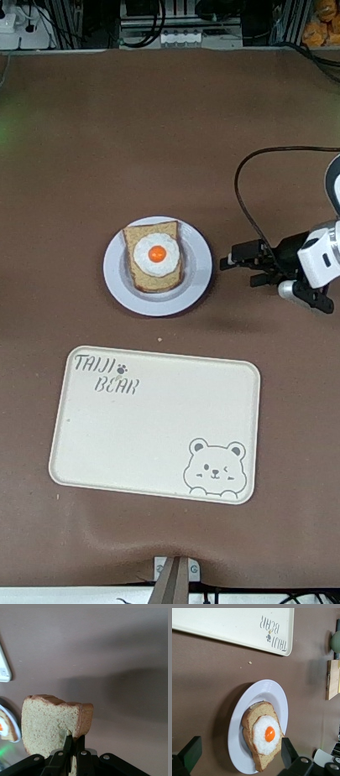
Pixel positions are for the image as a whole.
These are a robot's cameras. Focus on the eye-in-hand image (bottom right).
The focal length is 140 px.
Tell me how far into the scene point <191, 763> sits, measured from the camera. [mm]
122 mm
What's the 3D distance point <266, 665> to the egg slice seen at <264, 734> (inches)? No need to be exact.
7 in
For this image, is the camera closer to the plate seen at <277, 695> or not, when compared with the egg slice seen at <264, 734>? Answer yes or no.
no
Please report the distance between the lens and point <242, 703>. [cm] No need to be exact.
26 cm
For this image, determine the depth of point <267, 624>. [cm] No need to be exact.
34 cm
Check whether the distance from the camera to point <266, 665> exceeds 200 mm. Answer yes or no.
yes
